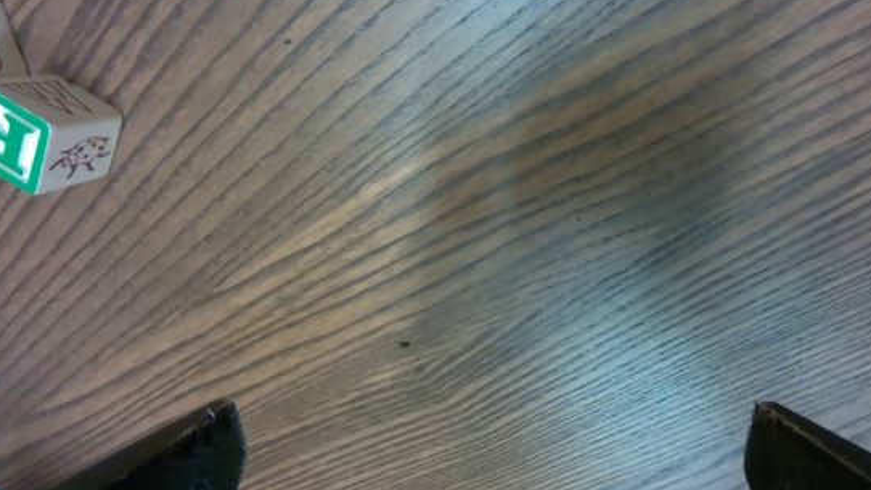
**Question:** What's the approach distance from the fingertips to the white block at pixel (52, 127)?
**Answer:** About 0.099m along the axis.

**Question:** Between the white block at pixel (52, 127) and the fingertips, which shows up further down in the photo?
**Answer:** The fingertips are further down in the photo.

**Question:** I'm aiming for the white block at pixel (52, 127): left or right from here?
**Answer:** The white block at pixel (52, 127)? left.

